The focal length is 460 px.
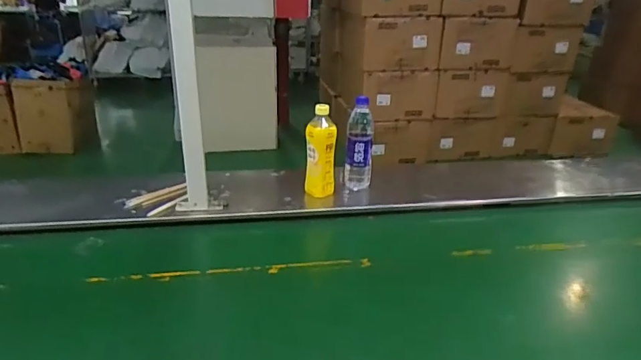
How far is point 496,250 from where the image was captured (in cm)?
102.6

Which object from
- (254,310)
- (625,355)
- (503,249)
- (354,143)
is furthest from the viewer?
(354,143)

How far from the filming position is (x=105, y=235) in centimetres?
96.9

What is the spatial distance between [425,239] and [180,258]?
0.564m

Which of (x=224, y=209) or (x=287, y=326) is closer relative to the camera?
(x=287, y=326)

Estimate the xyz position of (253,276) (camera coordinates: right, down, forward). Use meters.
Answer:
(-0.139, 0.198, 0.943)

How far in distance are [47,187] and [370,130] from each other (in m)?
0.846

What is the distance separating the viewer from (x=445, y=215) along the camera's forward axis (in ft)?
3.591

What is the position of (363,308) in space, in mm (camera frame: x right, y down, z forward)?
(96, 286, 1014)

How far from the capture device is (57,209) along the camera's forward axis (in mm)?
1197

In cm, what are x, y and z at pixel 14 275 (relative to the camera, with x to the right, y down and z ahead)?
(-56.7, 17.7, 84.7)

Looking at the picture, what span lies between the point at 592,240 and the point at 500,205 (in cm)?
21.7

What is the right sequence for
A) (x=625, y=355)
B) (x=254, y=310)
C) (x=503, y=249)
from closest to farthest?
(x=625, y=355) < (x=254, y=310) < (x=503, y=249)

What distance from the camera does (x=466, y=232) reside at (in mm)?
1062

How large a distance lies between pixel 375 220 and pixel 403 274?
0.456 ft

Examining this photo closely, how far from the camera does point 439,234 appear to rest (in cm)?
106.9

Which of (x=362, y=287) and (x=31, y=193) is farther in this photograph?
(x=31, y=193)

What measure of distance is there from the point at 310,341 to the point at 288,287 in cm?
12.0

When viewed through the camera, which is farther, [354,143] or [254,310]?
[354,143]

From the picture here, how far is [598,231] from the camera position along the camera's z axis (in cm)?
107.2

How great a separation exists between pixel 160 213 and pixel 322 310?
423 mm

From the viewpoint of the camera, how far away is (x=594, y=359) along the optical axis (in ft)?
2.408

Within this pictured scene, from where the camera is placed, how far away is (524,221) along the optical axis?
111.2cm
